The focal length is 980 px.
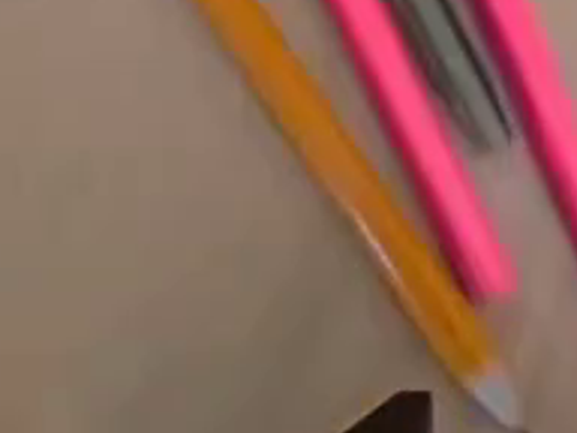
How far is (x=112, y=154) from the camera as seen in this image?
0.15 meters

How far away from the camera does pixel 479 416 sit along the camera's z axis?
0.14 meters

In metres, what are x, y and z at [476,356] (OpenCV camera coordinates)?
(0.028, 0.021, 0.143)

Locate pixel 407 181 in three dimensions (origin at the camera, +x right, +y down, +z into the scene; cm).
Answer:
(1.8, -0.5, 14.8)

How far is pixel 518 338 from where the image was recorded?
0.14 m

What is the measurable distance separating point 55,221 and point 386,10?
0.191ft

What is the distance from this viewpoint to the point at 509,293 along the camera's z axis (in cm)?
14.5

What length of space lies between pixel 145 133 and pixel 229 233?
0.76 inches

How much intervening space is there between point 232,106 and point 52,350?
0.04 meters

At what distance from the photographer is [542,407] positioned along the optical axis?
143 millimetres

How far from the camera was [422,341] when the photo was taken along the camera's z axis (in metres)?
0.14

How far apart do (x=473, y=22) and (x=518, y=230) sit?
3.3 cm

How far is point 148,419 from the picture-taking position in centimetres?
14.9

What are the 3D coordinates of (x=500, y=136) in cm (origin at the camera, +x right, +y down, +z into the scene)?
(3.2, -1.2, 14.6)

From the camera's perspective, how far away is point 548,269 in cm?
14.5

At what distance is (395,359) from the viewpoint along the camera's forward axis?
14.6 cm

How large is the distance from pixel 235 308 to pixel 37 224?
0.03m

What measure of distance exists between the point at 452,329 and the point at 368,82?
0.129ft
